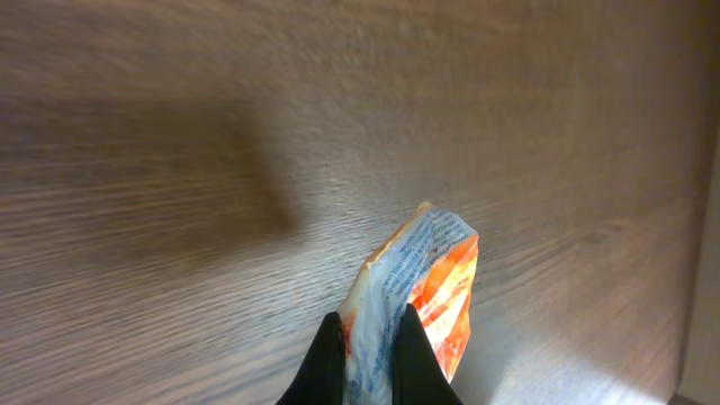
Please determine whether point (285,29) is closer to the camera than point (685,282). Yep
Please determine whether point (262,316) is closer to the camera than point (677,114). Yep
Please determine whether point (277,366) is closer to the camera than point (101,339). Nope
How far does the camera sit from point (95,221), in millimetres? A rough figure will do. Roughly 116 millimetres
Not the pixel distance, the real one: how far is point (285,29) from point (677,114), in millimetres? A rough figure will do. Roughly 526 millimetres
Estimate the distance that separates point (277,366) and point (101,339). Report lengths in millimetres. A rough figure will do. Roughly 69 millimetres
